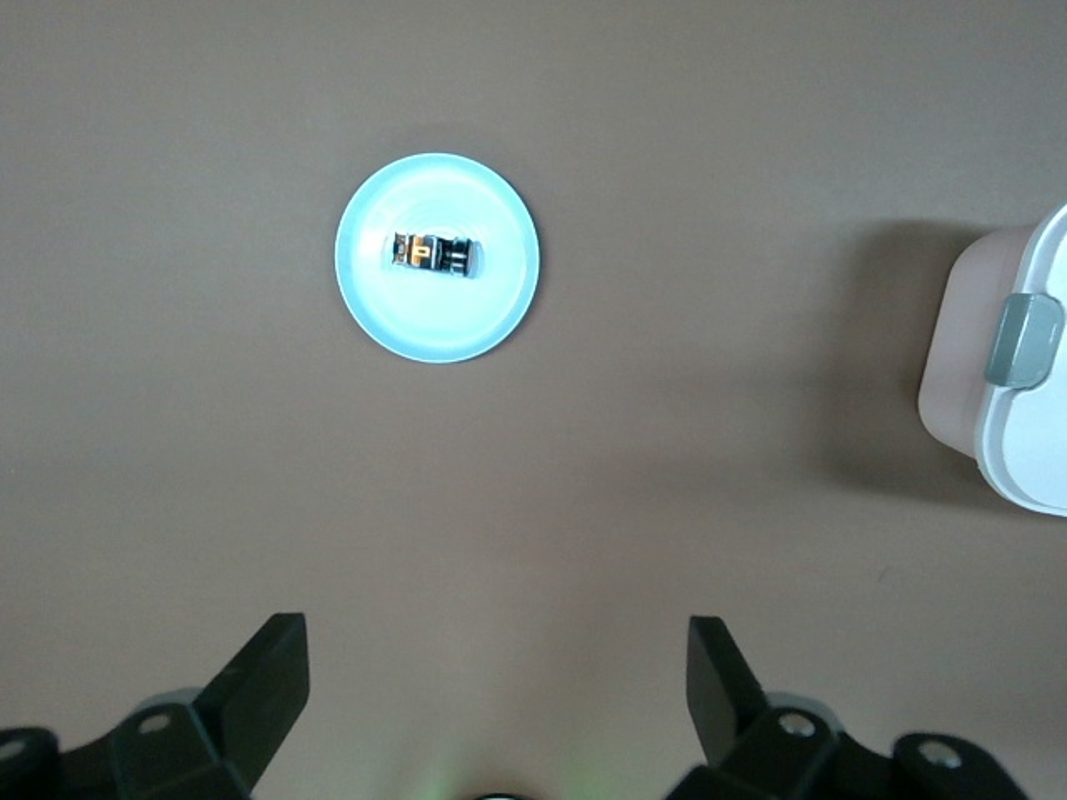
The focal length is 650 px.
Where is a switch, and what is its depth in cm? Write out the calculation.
Position in the image: (437, 254)
Edge pixels: (392, 250), (468, 257)
Size in pixels = √((468 - 392)² + (257 - 250)²) = 76 px
Real size ≈ 6.7 cm
Distance = focal length × real size / size in pixels = 650 × 6.7 / 76 = 57.3 cm
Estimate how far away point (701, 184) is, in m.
0.578
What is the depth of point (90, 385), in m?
0.625
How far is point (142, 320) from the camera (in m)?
0.613
